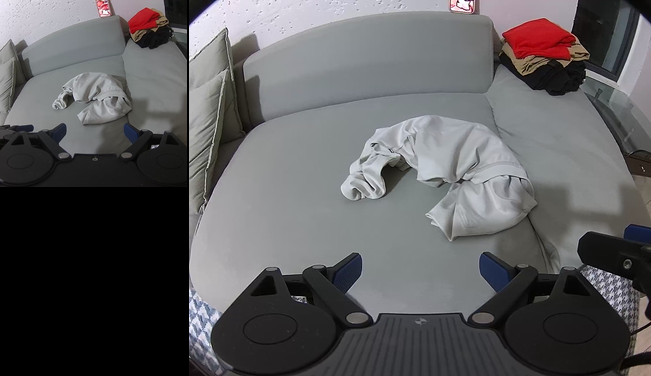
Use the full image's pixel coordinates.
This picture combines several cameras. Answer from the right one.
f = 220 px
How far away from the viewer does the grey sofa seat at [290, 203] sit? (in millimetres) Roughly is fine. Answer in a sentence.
I'd say 365 millimetres.

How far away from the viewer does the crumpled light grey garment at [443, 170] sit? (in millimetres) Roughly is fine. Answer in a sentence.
I'd say 300 millimetres.

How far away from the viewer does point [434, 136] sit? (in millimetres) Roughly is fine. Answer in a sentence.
I'd say 330 millimetres.

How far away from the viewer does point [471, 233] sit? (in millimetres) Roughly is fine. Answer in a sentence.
I'd say 298 millimetres.

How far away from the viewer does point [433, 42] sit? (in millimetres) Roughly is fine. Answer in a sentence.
I'd say 469 millimetres.

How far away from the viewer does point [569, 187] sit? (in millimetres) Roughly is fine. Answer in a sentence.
I'd say 313 millimetres.

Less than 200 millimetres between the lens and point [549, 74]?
no

